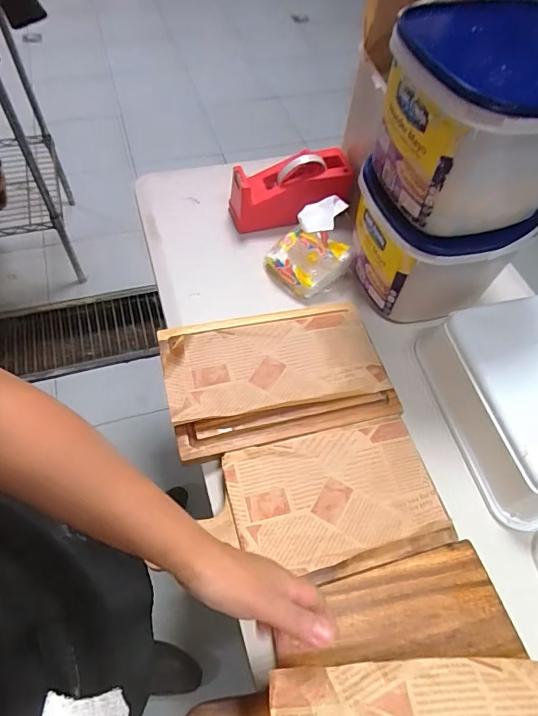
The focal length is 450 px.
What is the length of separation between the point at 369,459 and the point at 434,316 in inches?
11.02

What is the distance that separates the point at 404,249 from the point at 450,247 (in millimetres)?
57

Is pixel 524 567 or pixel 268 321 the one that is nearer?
pixel 524 567

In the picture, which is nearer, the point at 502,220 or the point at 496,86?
the point at 496,86

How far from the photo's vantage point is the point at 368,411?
612 mm

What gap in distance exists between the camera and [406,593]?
49.1cm

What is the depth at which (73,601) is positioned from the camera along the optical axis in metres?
0.41

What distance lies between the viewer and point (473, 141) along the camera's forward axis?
459mm

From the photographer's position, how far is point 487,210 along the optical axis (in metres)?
0.57

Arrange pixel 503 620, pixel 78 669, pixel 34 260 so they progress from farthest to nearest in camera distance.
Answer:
pixel 34 260
pixel 503 620
pixel 78 669

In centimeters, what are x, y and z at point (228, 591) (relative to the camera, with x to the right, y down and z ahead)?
(-3.0, 17.0, 32.9)

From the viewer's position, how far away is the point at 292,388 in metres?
0.62

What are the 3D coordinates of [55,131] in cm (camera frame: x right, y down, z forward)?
(-112.5, -119.3, 237.7)

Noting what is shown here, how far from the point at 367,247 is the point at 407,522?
1.298 feet

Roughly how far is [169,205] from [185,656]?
103.7cm

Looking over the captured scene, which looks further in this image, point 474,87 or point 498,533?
point 498,533

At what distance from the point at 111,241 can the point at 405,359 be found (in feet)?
5.02

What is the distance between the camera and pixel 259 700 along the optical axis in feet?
1.41

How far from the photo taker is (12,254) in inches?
72.14

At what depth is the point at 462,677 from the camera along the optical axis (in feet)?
1.10

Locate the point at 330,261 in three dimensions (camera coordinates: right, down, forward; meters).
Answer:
(0.099, -0.155, 0.726)

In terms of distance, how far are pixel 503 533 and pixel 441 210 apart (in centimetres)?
40.6

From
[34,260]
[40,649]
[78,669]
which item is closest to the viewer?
[40,649]
